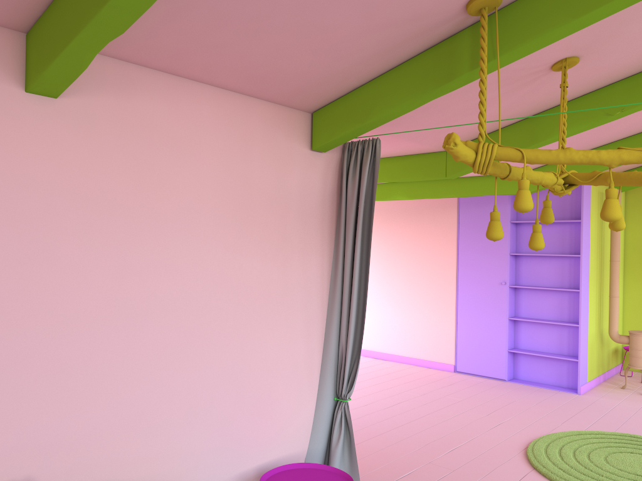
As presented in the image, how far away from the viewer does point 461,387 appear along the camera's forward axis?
25.3 feet

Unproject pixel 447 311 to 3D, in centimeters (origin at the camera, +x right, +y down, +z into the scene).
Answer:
(200, 102, 876)

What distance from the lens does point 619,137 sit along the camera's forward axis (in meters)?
6.34

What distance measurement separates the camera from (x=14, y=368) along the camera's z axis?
263 centimetres

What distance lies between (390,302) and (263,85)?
6.42 m

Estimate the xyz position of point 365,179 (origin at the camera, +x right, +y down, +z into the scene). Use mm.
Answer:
(335, -505, 4159)

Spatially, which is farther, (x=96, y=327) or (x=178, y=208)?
(x=178, y=208)

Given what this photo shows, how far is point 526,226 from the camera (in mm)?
8182

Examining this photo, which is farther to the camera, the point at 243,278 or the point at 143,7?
the point at 243,278

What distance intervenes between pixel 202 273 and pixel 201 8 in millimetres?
1524

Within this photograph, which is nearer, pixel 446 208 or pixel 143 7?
pixel 143 7

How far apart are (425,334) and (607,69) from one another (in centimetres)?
550

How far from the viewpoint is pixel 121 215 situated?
303 cm

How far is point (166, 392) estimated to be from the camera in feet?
10.7

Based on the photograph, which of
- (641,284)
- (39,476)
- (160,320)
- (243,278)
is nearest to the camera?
(39,476)

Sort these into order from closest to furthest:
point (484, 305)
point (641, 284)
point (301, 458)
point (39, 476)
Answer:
1. point (39, 476)
2. point (301, 458)
3. point (484, 305)
4. point (641, 284)

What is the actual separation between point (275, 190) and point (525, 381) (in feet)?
19.2

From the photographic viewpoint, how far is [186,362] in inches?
132

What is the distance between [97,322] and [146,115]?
1175 millimetres

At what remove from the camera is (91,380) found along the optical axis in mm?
2917

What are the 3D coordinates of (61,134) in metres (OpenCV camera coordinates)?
(-1.30, -0.56, 2.78)

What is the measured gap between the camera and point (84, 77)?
9.39ft

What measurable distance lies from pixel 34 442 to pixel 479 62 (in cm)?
304
